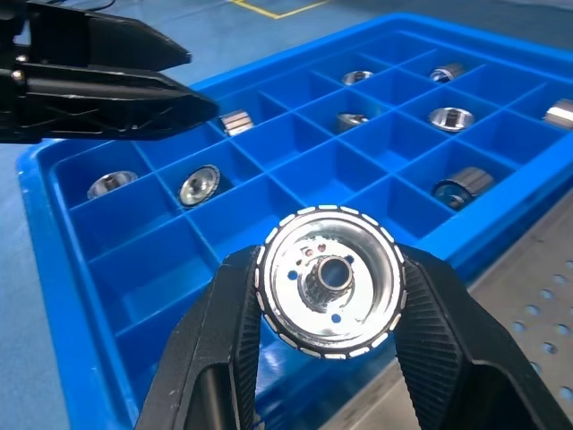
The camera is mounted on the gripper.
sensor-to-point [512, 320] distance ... 17.3 centimeters
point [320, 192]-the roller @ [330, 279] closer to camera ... The roller @ [330, 279]
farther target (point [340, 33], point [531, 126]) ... Point [340, 33]
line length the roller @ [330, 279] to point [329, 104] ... 24.0 centimeters
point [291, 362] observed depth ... 11.9 centimeters
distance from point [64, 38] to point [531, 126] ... 28.1 centimeters
